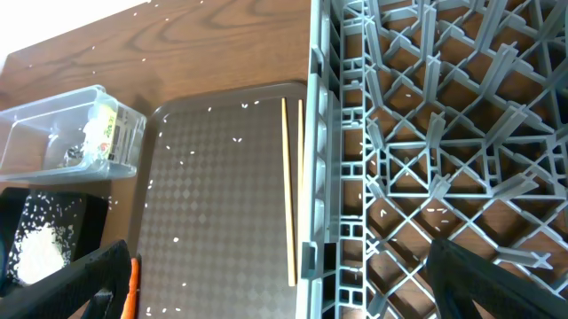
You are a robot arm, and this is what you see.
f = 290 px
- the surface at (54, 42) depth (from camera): 28.6 inches
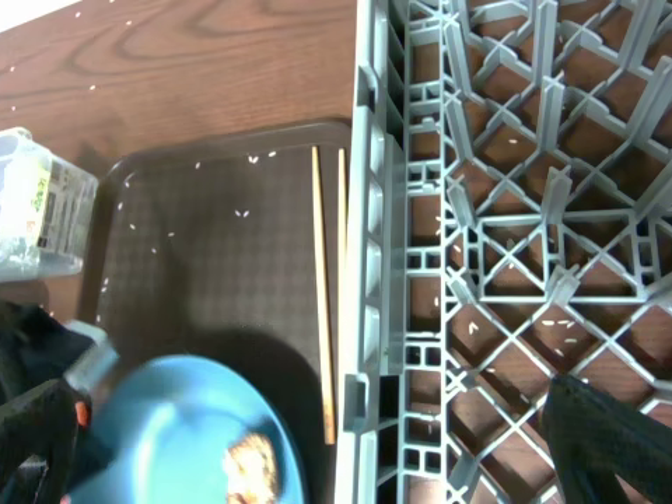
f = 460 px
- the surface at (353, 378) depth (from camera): 9.6 inches
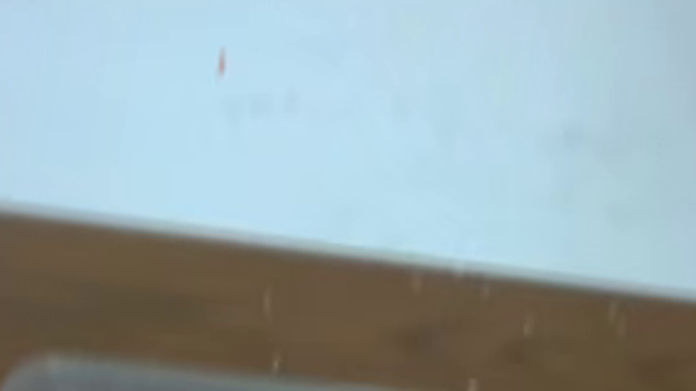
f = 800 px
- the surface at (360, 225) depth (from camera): 28.0 inches
